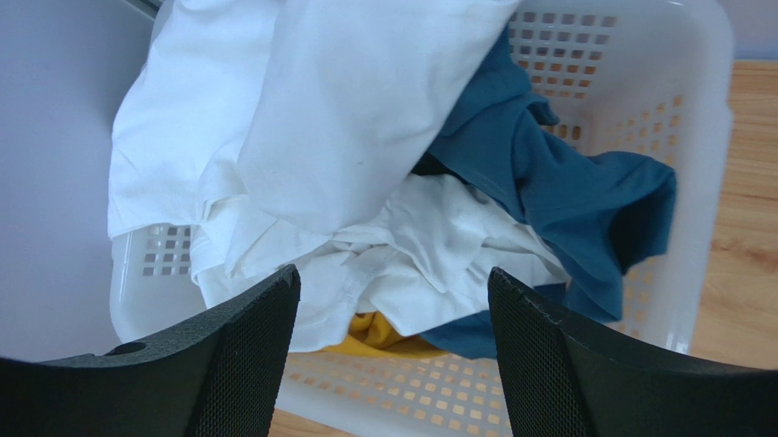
Would a 83 millimetres advance along the gripper axis move the fingertips beyond the level of the white perforated plastic basket located at (x=625, y=59)? Return a boolean.

False

Keeping the white perforated plastic basket located at (x=625, y=59) where it is, which way must the cloth located at (x=374, y=340) be moved to reach it, right or left?

right

Answer up or down. In the frame, which way is the white perforated plastic basket located at (x=625, y=59) from the cloth located at (x=374, y=340)?

up

